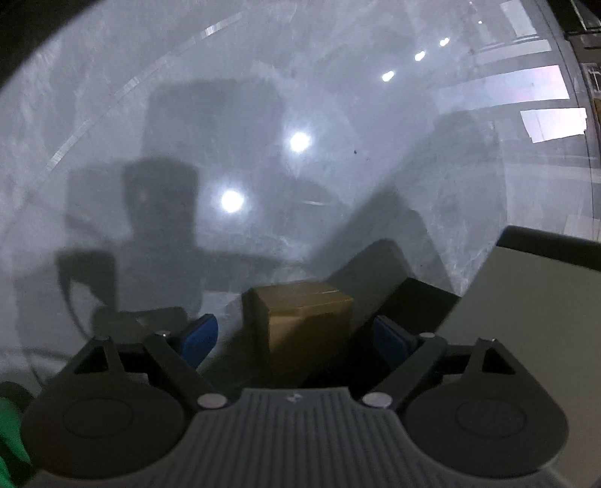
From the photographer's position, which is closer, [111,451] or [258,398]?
[111,451]

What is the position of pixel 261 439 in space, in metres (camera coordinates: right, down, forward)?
(-0.008, 0.034, 0.044)

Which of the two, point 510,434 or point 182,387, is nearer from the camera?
point 510,434

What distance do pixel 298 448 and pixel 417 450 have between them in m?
0.022

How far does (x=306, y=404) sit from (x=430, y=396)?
0.029 meters

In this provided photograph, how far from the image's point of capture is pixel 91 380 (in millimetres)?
52

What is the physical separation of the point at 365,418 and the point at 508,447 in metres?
0.032

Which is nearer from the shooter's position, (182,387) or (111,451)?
(111,451)

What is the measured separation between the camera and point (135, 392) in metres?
0.052

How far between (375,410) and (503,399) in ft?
0.107

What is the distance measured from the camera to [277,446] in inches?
1.68

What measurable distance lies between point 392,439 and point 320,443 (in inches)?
0.54

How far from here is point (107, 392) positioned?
0.163 feet

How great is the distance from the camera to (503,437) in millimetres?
37

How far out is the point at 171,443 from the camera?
4.0 centimetres

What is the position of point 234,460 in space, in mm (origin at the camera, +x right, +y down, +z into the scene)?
(-12, 36, 38)

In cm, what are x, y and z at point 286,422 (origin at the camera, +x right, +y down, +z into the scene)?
(-0.3, 3.3, 4.8)

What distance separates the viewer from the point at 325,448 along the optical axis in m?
0.042

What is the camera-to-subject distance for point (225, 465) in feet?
0.122

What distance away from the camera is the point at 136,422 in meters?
0.043
